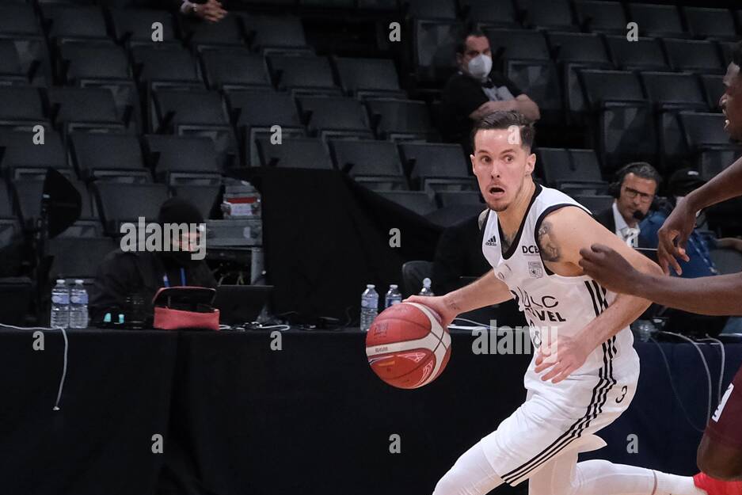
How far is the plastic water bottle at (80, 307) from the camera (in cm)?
775.4
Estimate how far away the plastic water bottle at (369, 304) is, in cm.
822.7
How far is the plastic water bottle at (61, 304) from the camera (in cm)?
754.7
